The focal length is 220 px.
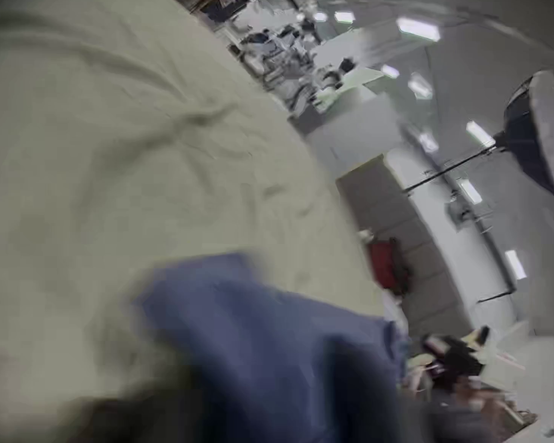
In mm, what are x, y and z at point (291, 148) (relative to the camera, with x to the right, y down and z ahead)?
(38, -200, 568)

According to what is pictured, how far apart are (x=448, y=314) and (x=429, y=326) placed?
10.5 centimetres

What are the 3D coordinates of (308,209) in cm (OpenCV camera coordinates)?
(5.7, -2.3, 38.8)

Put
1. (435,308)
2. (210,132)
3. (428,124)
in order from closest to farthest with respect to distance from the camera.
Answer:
(210,132) < (435,308) < (428,124)

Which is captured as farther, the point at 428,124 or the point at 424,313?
the point at 428,124

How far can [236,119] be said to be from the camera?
29.7 centimetres

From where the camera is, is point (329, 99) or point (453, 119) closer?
point (329, 99)

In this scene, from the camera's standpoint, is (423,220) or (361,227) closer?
(423,220)

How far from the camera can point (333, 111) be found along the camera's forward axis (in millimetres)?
3063

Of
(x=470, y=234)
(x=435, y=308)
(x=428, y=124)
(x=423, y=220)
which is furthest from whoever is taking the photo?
(x=428, y=124)

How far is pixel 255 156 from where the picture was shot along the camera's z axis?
286 millimetres

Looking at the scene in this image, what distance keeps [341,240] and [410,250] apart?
0.611 metres

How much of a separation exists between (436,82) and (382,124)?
4863mm

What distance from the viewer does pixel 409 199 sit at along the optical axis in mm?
1002

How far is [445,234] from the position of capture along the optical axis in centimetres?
409.4

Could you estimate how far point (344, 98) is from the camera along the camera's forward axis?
124.39 inches

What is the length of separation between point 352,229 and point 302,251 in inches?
27.51

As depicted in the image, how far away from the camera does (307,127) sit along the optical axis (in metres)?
3.247

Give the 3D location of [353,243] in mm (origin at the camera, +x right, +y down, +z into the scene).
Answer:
(264, 73, 708)

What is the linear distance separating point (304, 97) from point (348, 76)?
1.387m

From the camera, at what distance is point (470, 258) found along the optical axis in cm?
358.4

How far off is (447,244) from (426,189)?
1.665 m

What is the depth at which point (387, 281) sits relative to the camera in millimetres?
803
